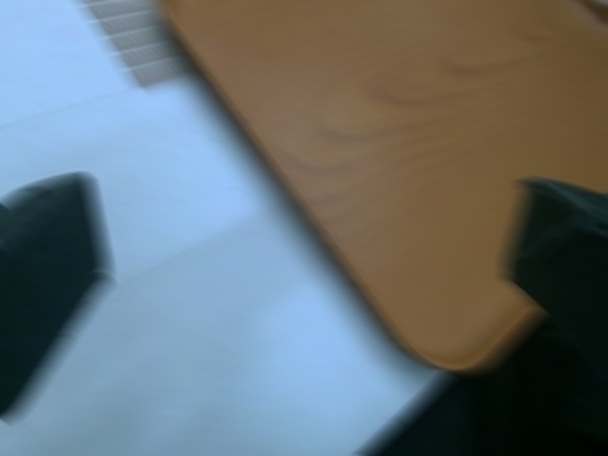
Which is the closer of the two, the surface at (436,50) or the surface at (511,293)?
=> The surface at (511,293)
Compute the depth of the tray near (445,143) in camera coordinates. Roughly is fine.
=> About 259 mm
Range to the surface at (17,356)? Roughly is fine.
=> About 61 mm
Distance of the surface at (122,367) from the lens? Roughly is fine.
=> About 152 mm
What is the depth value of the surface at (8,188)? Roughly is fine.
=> About 166 mm
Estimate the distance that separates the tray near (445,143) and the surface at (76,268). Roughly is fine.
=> About 231 mm
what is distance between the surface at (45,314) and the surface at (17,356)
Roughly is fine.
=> About 8 mm
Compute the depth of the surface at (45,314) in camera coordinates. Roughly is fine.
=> About 68 mm
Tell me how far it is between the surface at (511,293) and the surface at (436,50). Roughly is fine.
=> About 176 mm
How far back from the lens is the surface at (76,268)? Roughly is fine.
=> About 77 mm
